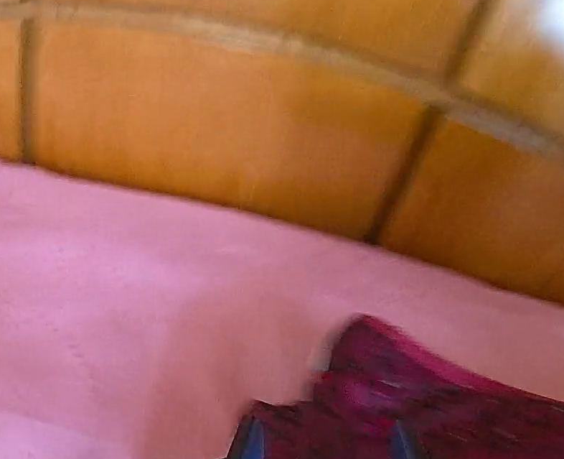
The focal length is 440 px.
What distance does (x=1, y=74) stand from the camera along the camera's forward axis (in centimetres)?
33.0

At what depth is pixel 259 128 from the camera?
369mm

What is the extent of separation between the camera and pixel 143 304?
261mm

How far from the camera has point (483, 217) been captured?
415mm

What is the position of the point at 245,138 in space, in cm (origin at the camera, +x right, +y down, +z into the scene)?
(-3.2, -7.8, 37.4)

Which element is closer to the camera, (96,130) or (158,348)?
(158,348)

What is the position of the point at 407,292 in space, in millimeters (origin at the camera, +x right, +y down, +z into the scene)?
(104, 51, 357)

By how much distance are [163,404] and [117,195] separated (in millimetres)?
219

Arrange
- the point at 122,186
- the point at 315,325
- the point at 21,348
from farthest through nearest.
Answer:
the point at 122,186
the point at 315,325
the point at 21,348

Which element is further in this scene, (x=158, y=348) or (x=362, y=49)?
(x=362, y=49)

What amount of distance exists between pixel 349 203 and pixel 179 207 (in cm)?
15.6

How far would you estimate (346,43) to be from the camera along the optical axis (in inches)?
12.87

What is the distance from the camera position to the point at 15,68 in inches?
12.95

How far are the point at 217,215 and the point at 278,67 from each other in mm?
133

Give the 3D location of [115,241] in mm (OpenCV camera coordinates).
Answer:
(-122, 5, 309)

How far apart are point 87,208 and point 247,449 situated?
0.294 m

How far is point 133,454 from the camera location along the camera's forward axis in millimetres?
177

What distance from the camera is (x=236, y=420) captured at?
208 millimetres

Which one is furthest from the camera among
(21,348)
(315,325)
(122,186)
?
(122,186)

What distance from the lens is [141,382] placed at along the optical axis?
0.213 metres

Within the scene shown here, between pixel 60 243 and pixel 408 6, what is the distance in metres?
0.310

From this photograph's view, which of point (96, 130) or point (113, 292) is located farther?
point (96, 130)

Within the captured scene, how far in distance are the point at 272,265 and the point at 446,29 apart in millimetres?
234
